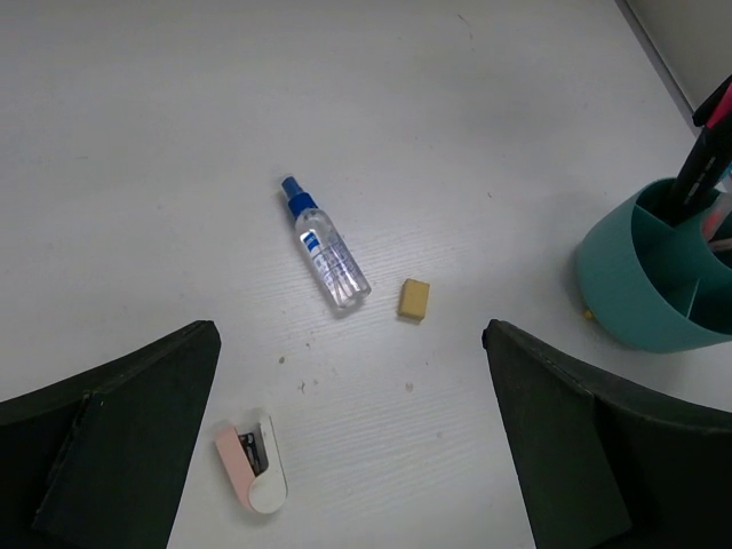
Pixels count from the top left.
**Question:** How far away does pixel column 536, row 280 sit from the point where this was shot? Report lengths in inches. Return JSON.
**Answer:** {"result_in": 17.4}

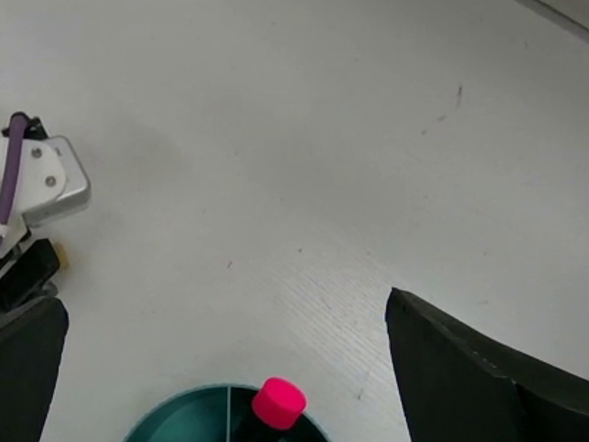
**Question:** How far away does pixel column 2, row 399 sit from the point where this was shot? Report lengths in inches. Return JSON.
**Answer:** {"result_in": 4.1}

